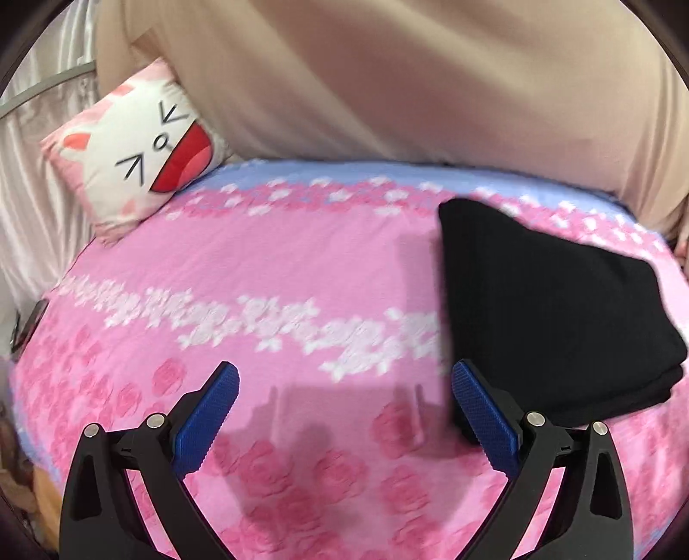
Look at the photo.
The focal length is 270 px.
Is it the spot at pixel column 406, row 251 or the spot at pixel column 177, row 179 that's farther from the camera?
The spot at pixel column 177, row 179.
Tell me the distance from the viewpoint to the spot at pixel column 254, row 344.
Approximately 209 millimeters.
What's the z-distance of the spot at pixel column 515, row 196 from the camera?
Approximately 387 millimeters.
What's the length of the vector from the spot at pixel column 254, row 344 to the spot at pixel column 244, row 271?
Approximately 103 millimeters.
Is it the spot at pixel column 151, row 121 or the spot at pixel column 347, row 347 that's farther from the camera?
The spot at pixel column 151, row 121.
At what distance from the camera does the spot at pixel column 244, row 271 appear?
Approximately 280 millimeters.
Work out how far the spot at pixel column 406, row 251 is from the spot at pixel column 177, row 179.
Approximately 492 millimeters.
